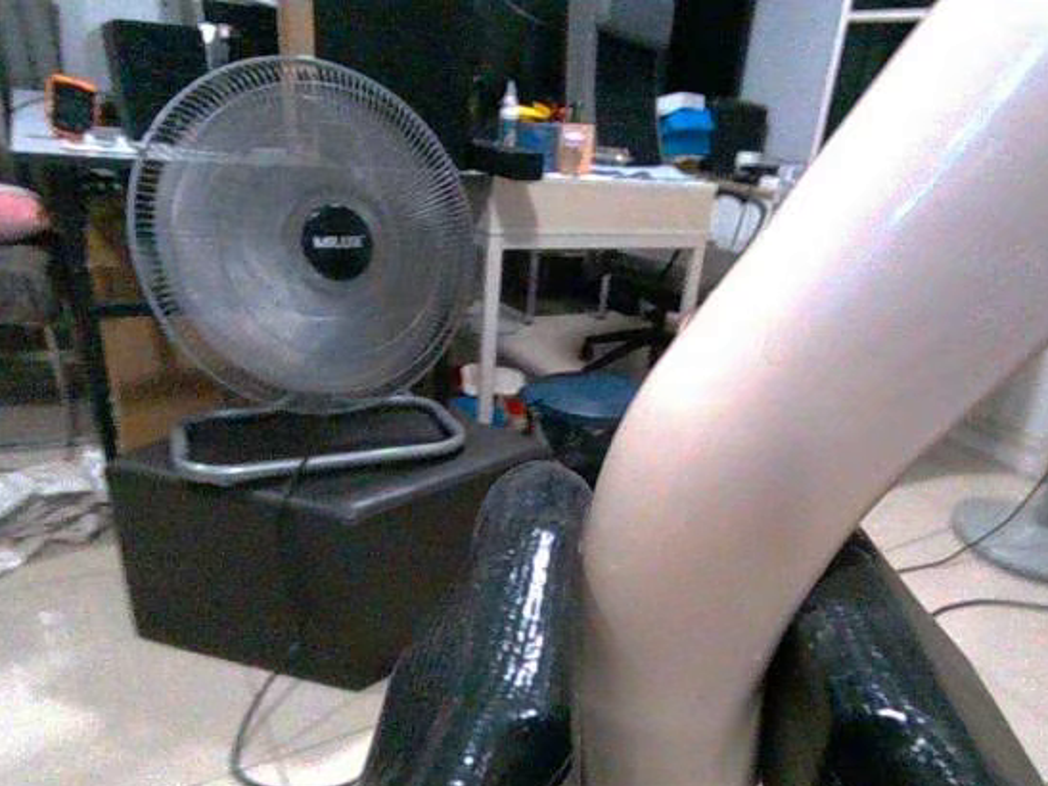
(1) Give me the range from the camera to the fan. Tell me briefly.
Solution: The fan lies at roughly 0.916 m from the camera.
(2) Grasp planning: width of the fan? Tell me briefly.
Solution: The width of the fan is 0.406 m.
